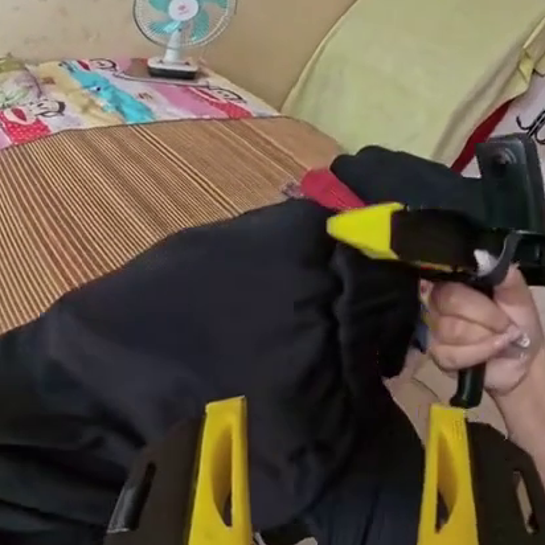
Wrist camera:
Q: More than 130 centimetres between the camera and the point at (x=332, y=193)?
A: Nope
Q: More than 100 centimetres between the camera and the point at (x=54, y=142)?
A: Nope
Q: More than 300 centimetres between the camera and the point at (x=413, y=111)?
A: Nope
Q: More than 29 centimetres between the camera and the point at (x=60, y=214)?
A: Yep
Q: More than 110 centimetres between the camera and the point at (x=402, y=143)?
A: Yep
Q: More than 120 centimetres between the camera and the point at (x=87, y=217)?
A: Nope
